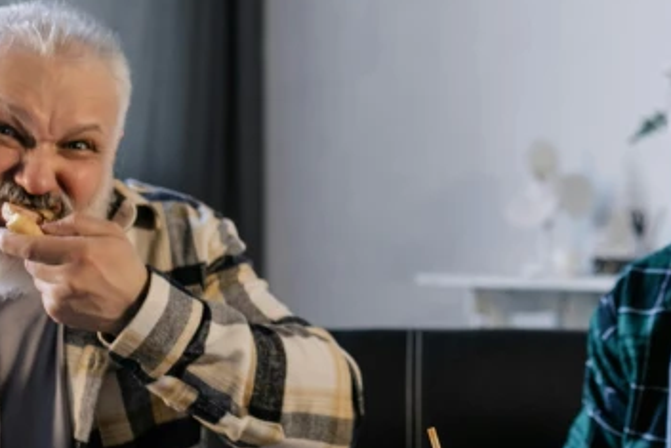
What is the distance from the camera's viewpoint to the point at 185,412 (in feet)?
5.78

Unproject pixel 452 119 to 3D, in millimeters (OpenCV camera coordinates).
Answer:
(408, -365, 5125)

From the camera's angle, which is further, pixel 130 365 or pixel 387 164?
pixel 387 164

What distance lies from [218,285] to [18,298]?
0.86ft

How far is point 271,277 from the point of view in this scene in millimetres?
5519

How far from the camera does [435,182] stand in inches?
203

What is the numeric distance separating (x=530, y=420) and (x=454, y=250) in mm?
2806

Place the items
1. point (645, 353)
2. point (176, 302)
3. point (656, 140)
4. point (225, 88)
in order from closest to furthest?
point (176, 302) → point (645, 353) → point (656, 140) → point (225, 88)

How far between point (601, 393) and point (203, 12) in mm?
3348

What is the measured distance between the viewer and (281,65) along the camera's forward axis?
18.1 feet

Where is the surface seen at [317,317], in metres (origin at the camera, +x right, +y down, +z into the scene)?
(-0.06, 0.34, 5.43)

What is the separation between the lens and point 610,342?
2119 mm

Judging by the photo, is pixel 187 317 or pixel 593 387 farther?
pixel 593 387

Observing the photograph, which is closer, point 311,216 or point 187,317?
point 187,317

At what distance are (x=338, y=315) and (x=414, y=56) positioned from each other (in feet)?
3.20

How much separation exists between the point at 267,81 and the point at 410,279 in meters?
0.95

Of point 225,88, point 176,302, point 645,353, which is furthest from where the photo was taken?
point 225,88

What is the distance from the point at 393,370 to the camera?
237cm

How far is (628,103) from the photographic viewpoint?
4611 mm

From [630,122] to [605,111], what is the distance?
118mm

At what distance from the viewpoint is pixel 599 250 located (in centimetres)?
451

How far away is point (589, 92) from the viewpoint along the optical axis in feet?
15.5

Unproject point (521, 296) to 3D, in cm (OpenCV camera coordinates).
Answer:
(59, 23, 466)
